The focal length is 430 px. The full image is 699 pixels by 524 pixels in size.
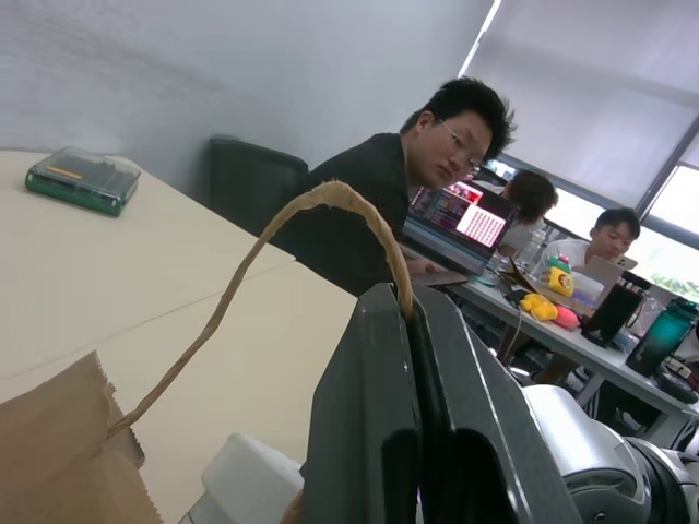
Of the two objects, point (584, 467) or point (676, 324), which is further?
point (676, 324)

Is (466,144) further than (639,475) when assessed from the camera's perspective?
Yes

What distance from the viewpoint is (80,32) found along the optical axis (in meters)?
0.764

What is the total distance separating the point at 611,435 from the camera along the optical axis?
225 millimetres

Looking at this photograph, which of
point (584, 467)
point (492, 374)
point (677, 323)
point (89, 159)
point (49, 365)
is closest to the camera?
point (492, 374)

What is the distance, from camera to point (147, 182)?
2.862 ft

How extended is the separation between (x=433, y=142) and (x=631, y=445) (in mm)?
893

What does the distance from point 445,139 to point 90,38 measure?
29.75 inches

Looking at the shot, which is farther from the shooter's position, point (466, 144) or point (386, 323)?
point (466, 144)

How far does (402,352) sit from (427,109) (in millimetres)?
1083

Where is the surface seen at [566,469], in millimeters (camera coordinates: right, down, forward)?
(99, 94, 194)

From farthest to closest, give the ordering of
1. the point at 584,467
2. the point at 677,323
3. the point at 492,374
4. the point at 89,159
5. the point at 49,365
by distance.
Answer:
the point at 677,323 > the point at 89,159 > the point at 49,365 > the point at 584,467 > the point at 492,374

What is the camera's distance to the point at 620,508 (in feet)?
0.641

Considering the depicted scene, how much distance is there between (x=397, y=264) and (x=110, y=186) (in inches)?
28.36

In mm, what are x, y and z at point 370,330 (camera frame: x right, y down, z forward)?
(4, 11, 71)

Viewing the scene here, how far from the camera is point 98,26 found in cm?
79.1

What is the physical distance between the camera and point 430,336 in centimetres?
7.1

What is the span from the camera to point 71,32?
0.750m

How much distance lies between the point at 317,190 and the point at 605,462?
19.6 cm

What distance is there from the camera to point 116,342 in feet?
1.349

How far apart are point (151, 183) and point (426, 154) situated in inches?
24.65

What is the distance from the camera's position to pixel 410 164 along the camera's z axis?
1.089 m

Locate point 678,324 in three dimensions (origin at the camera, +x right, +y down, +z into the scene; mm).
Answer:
(887, 164, 1143)
